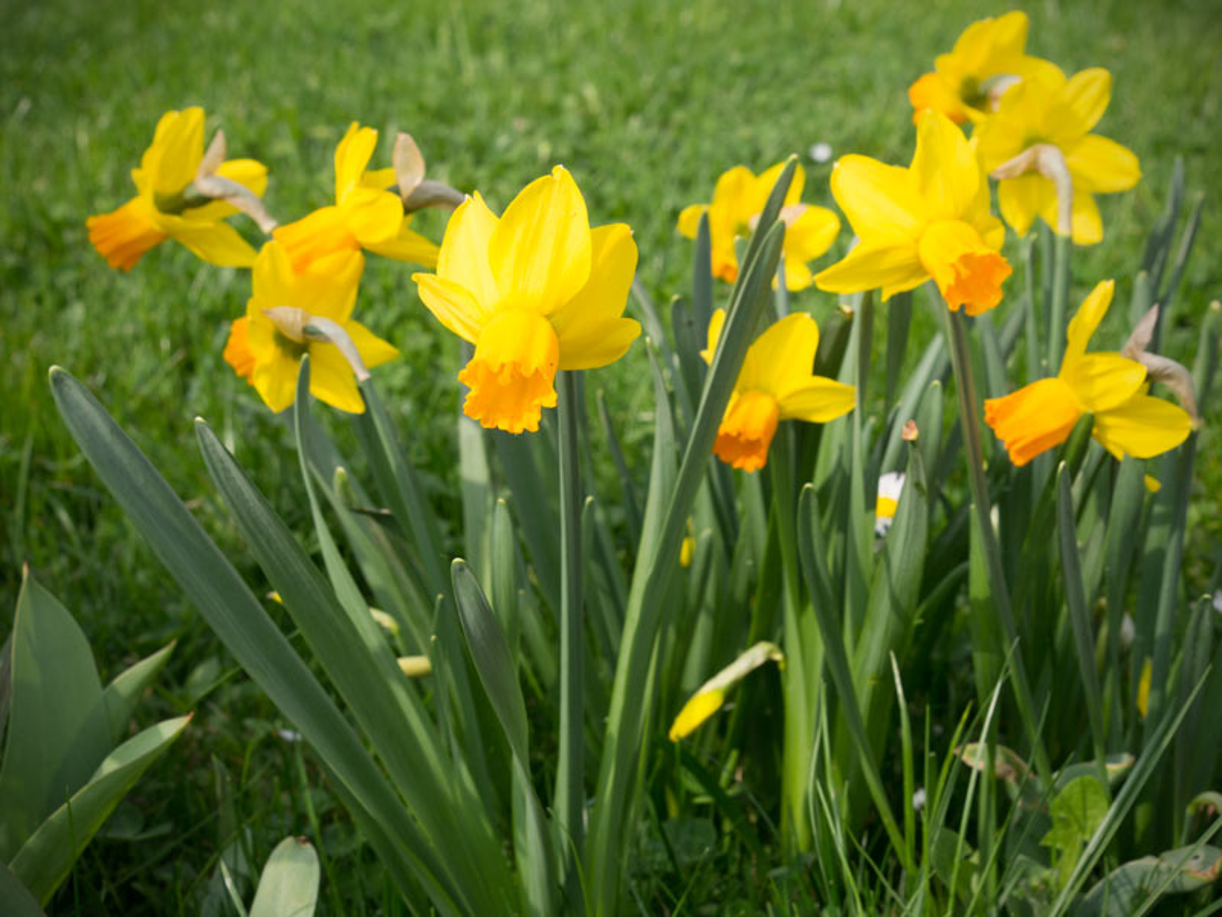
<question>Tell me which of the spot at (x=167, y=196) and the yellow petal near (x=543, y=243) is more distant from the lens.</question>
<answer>spot at (x=167, y=196)</answer>
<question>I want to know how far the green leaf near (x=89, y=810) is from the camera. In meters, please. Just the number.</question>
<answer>0.537</answer>
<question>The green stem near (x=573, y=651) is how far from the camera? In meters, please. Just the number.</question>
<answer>0.502</answer>
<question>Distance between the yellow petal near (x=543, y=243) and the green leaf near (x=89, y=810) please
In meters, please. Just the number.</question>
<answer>0.237</answer>
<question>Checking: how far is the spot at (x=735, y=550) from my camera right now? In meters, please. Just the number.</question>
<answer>0.628</answer>
